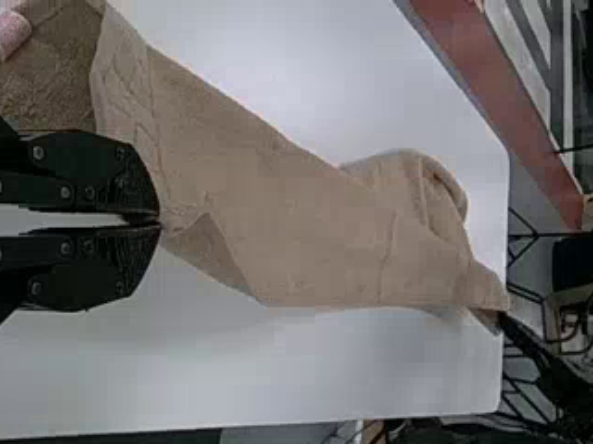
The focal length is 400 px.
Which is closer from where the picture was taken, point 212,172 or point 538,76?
point 212,172

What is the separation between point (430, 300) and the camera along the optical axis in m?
0.614

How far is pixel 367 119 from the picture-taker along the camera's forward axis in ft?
1.795

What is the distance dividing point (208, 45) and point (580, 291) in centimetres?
300.5

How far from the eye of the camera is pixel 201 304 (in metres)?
0.344

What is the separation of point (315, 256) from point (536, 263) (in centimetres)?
447.0

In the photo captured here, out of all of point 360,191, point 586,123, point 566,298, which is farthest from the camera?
point 586,123

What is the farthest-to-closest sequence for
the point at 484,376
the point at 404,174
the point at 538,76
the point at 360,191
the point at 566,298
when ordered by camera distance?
the point at 538,76 > the point at 566,298 > the point at 484,376 > the point at 404,174 > the point at 360,191

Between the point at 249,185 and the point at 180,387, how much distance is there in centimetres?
17.9

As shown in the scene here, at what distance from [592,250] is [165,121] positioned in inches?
205.13

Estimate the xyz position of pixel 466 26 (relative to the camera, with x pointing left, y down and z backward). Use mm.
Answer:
(-1321, -1525, -3109)

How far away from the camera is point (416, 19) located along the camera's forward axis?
2.490 metres

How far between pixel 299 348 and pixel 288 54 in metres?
0.321

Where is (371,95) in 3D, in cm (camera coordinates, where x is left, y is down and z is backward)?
(-10.4, -17.7, -55.8)

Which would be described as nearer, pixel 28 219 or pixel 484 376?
pixel 28 219

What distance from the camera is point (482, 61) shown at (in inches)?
131.14

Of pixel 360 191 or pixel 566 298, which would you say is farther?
pixel 566 298

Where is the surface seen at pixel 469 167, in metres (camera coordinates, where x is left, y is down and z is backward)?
(-0.346, -0.109, -0.801)

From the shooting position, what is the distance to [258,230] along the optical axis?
0.370m

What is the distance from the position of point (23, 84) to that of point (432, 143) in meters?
0.602

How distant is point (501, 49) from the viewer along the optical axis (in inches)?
145.87

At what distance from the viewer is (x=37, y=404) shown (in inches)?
9.94

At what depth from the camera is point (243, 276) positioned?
35.9 centimetres
